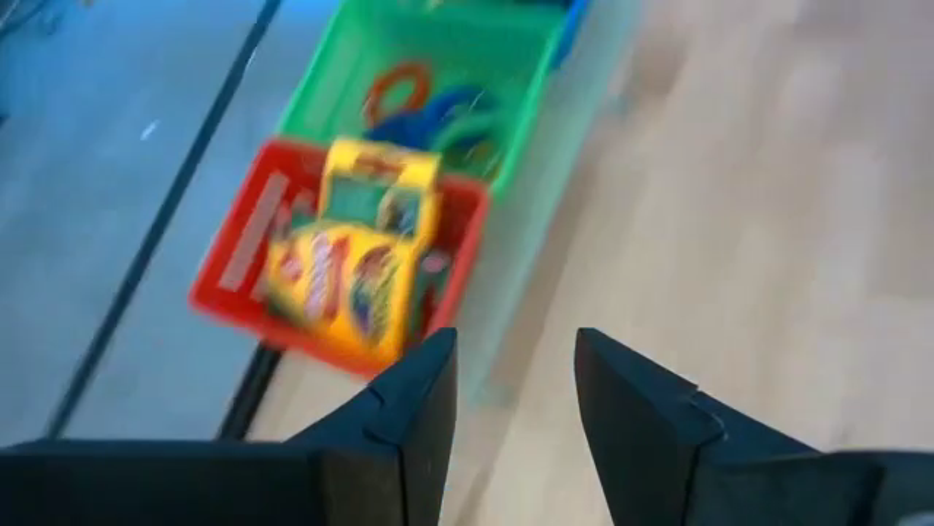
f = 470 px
> left or right to line up w/ the red basket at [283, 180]?
Left.
> I want to know how far the red basket is from the camera. In m, please.
0.290 meters.
